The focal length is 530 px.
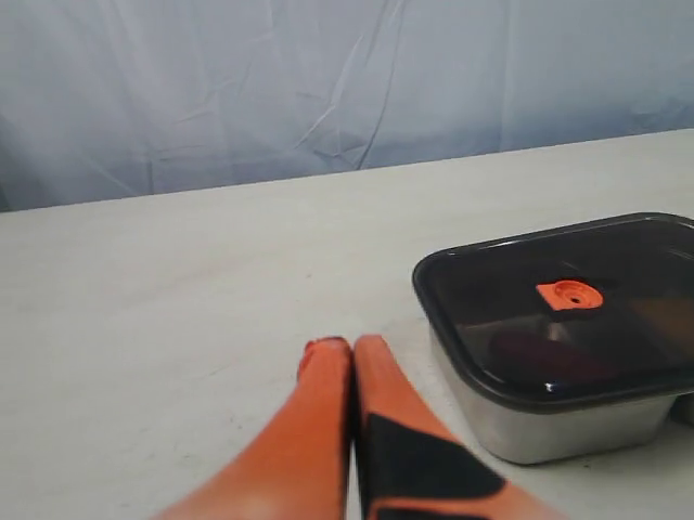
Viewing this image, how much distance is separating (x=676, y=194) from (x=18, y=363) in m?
0.68

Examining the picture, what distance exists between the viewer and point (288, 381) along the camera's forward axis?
1.257 feet

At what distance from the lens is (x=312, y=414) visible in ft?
0.28

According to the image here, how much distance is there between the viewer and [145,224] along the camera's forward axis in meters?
0.61

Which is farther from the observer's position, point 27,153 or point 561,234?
point 27,153

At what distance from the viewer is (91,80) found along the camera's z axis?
2.159ft

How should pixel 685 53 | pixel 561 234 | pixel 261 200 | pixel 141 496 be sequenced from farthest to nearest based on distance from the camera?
pixel 685 53 → pixel 261 200 → pixel 561 234 → pixel 141 496

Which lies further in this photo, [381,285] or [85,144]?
[85,144]

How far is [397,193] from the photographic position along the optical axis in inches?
25.83

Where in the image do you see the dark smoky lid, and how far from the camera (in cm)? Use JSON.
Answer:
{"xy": [499, 293], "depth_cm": 38.1}

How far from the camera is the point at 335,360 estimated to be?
0.10 m

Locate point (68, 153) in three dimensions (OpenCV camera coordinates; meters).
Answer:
(-0.359, -0.107, 0.699)

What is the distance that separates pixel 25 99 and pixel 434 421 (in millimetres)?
727

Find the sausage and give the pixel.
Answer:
(531, 353)

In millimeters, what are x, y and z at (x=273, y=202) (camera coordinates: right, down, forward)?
(-88, -41, 650)

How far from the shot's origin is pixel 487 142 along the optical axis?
2.655 ft

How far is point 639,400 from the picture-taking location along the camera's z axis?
0.28 meters

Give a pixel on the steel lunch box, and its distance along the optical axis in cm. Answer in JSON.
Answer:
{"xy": [565, 417], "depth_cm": 27.2}

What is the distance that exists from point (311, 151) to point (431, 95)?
0.609 ft

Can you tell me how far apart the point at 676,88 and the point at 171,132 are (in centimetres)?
75.0
